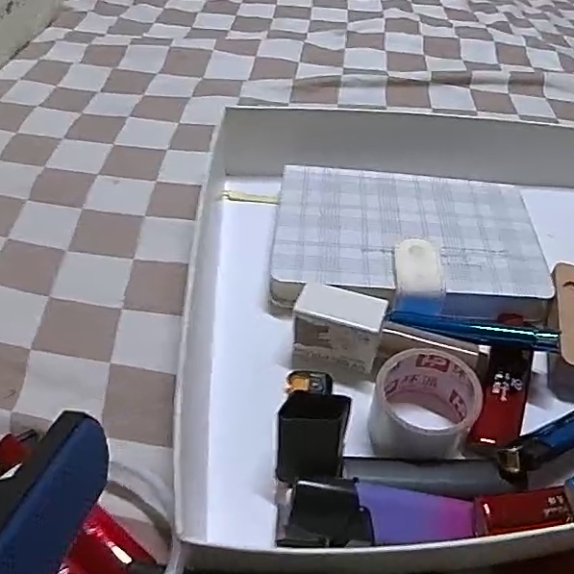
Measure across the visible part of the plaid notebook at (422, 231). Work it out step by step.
Real size ≈ 15.2 cm
Opposite edges: (271, 237), (535, 227)
Size in the image = √((535 − 271)² + (237 − 227)²) = 264 px
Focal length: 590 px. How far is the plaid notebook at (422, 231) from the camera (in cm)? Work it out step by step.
Distance = focal length × real size / size in the image = 590 × 15.2 / 264 = 34.0 cm
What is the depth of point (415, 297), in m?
0.285
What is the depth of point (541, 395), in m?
0.270
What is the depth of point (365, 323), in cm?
25.4
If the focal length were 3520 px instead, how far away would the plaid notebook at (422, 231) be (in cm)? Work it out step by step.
Distance = focal length × real size / size in the image = 3520 × 15.2 / 264 = 202.7 cm
